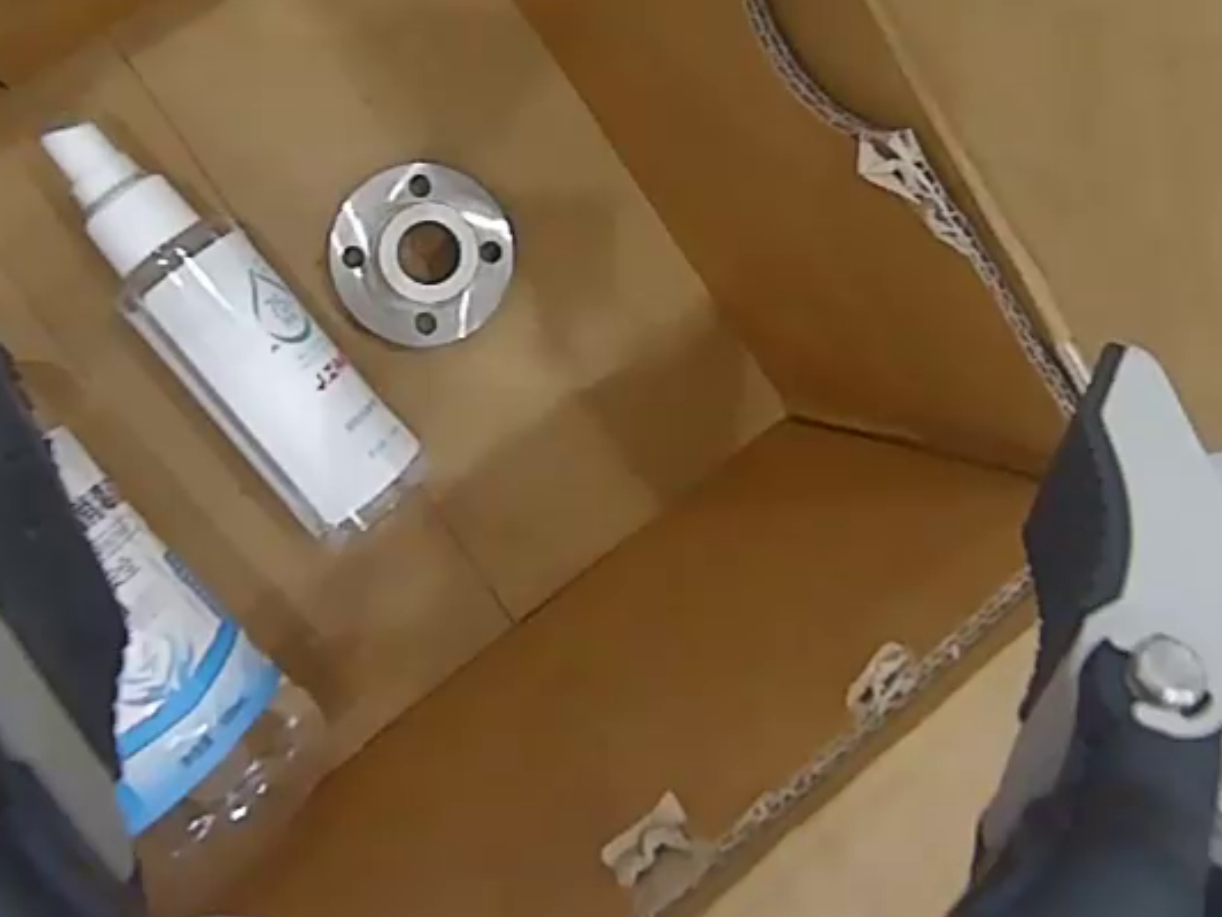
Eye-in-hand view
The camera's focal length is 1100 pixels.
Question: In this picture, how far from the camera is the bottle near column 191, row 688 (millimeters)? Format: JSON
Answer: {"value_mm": 270}

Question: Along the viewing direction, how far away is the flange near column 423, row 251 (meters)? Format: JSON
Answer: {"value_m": 0.335}

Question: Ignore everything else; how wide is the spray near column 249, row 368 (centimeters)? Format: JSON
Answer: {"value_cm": 3.8}

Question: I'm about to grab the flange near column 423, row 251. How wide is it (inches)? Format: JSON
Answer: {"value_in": 2.2}

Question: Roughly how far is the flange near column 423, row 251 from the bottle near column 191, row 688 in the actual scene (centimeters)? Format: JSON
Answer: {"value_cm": 13.8}

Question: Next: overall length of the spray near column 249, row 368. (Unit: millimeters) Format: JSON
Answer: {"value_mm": 136}

